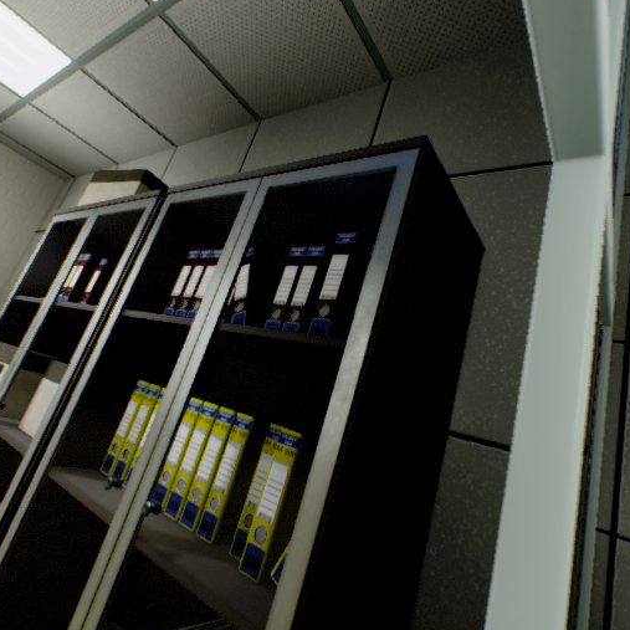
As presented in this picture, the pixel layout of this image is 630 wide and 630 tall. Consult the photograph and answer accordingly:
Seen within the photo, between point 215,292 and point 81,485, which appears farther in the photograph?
point 81,485

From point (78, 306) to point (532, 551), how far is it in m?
1.80

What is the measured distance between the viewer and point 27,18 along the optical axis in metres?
2.50

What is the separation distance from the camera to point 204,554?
99cm

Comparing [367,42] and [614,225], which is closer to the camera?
[614,225]

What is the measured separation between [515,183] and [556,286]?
1.09 meters

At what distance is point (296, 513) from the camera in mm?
996

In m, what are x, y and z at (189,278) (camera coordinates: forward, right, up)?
(1.61, -0.49, 0.14)

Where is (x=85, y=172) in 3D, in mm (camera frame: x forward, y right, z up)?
(4398, -2425, 1529)

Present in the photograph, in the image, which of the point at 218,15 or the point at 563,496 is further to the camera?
the point at 218,15

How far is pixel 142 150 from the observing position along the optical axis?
3.59 metres

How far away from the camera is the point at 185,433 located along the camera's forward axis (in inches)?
50.9

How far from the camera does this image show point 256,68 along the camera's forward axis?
7.47 ft

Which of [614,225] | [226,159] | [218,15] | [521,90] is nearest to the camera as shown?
[614,225]

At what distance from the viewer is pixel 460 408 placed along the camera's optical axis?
1.23 m

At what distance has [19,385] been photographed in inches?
77.6

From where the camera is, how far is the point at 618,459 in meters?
0.96

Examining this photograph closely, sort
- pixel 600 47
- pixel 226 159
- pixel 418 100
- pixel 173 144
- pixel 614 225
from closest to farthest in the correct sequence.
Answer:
pixel 600 47
pixel 614 225
pixel 418 100
pixel 226 159
pixel 173 144

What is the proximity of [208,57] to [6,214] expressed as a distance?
3.41 metres

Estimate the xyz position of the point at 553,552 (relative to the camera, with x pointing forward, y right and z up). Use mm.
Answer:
(413, 256, -253)

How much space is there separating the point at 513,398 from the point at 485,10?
158 cm

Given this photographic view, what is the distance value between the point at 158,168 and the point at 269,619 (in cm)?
343

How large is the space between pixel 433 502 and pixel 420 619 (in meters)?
0.31
